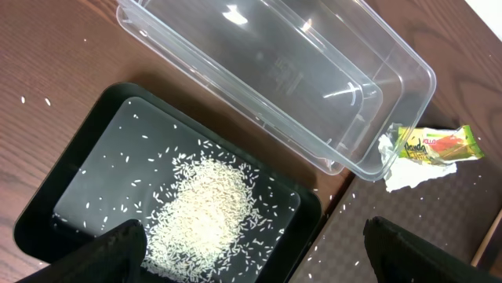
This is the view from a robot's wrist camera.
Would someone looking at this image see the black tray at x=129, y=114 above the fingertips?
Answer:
Yes.
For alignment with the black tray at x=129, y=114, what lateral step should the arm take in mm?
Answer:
Left: 134 mm.
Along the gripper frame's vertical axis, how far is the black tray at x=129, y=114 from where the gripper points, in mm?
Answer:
Down: 23 mm.
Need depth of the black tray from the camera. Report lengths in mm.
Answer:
Roughly 277 mm.
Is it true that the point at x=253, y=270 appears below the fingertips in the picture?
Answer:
Yes.
